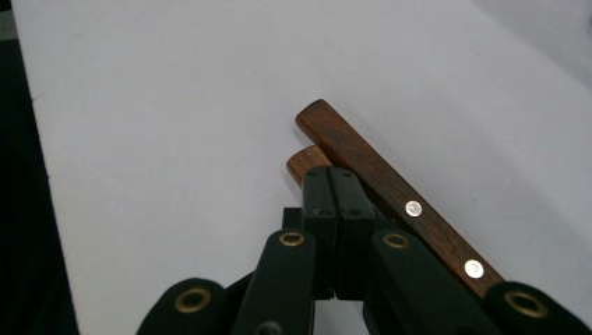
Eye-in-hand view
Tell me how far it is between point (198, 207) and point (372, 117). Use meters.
Around 0.085 m.
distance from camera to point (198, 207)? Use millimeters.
Its depth is about 125 mm.
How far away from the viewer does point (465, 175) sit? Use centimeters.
12.2 cm, roughly.
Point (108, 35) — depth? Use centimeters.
Close to 17.6 cm.
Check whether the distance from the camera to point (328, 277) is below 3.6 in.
Yes.
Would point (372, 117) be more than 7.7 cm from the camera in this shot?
Yes.
